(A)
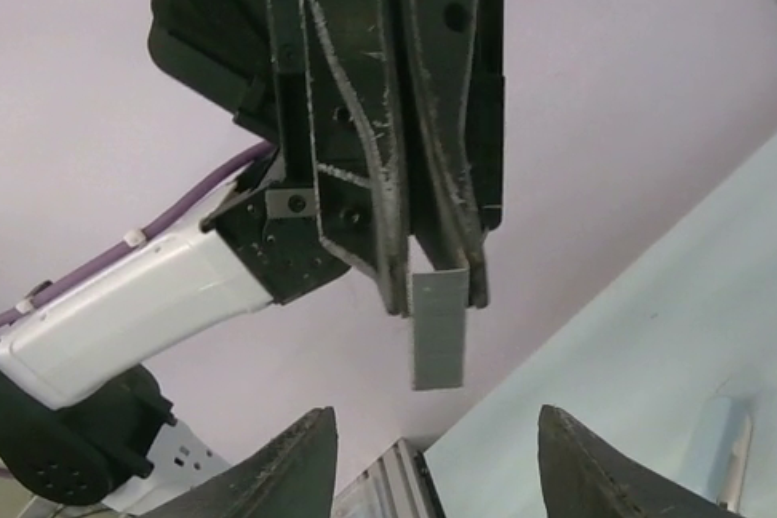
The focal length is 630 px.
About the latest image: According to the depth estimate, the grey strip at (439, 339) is 15 centimeters from the camera.
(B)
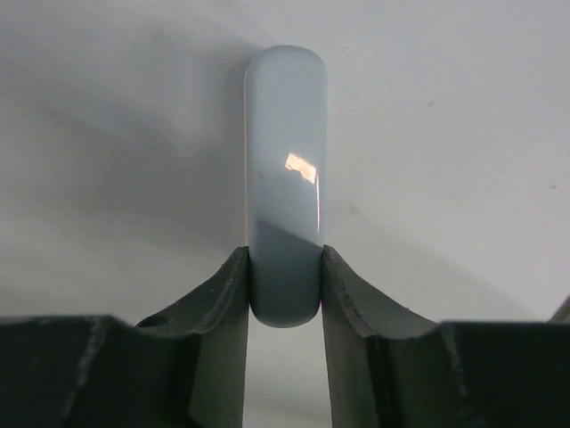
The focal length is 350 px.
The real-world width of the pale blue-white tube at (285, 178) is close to 3 centimeters.
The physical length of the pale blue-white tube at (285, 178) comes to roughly 10 centimeters.
